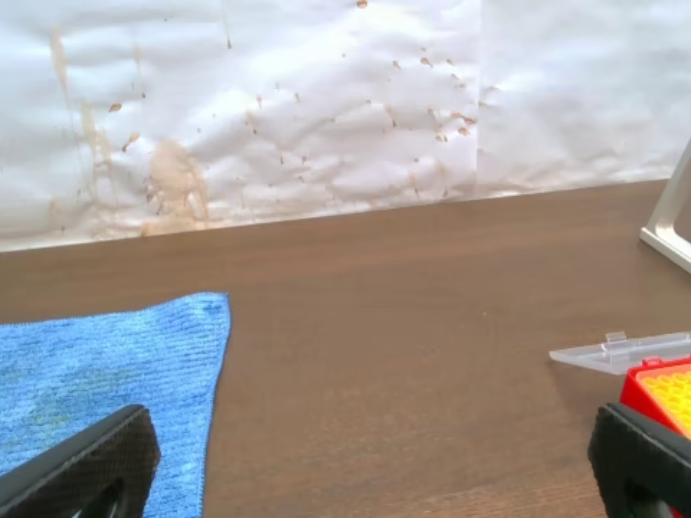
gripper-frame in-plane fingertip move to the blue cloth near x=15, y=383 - Left: 0.285 m; down: 0.174 m
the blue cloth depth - 0.363 m
